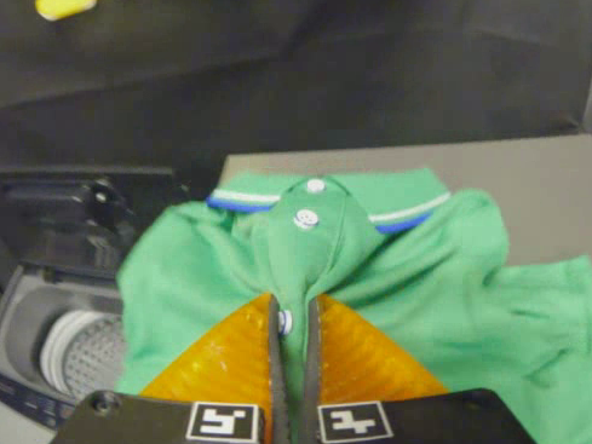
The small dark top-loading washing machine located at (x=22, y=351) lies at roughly 48.0 cm from the camera.
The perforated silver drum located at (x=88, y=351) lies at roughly 56.4 cm from the camera.
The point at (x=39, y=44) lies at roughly 51.3 cm from the camera.
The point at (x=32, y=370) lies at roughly 46.3 cm from the camera.
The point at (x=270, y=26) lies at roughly 54.0 cm from the camera.
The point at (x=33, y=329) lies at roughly 52.7 cm from the camera.
